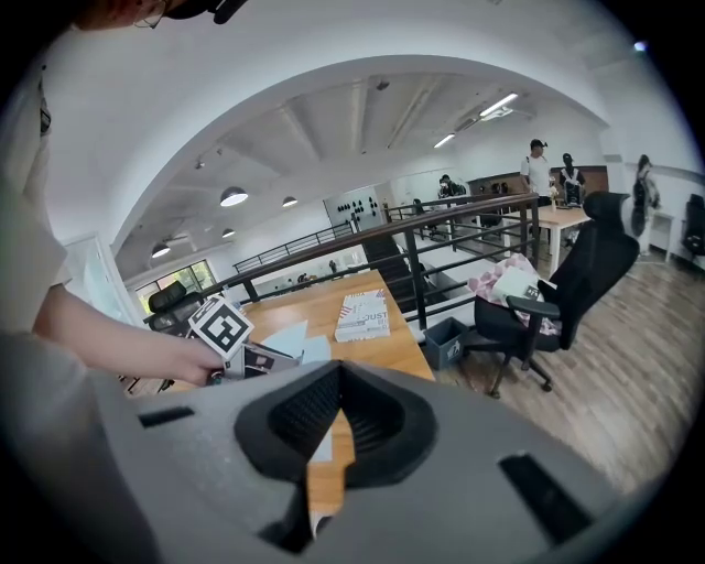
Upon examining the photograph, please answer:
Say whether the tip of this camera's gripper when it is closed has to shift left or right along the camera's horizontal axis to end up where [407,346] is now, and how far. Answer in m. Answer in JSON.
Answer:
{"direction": "right", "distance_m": 0.178}

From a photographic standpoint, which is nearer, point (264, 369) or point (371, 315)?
point (264, 369)

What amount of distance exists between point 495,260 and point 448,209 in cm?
159.2

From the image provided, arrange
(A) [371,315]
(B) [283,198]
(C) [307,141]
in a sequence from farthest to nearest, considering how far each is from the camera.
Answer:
(B) [283,198], (C) [307,141], (A) [371,315]

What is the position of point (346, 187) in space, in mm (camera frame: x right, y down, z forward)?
(84, -3578, 5824)

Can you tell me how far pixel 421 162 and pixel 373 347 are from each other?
759.3 centimetres

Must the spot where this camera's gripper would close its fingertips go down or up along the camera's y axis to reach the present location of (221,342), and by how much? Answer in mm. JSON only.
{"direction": "down", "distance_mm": 32}

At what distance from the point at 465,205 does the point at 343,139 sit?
522.8cm

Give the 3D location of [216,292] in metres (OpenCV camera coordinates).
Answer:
(-1.123, 0.094, 1.251)

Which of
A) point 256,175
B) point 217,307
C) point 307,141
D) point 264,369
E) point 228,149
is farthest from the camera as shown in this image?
point 256,175

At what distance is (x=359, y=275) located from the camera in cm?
100.0

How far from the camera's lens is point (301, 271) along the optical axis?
6579mm

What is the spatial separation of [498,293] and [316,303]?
988 millimetres

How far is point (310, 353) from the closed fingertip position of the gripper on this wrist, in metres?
0.365

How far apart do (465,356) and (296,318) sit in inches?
47.62

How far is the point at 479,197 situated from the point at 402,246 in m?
3.768

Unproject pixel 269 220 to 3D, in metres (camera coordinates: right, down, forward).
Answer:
(-3.055, -2.491, 6.233)

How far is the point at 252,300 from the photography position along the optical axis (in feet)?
4.147

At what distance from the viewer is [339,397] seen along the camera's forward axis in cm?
10.3

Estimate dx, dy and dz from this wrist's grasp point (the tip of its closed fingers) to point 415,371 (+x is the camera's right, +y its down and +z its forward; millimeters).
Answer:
(173, 156, 233)

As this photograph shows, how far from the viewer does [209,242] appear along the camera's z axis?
190.95 inches

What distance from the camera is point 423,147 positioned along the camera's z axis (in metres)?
5.087

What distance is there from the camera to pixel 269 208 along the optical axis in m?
5.862

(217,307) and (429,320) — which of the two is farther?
(429,320)

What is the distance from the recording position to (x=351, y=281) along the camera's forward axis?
0.956m

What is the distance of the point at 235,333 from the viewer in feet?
0.694

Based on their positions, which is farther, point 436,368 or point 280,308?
point 436,368
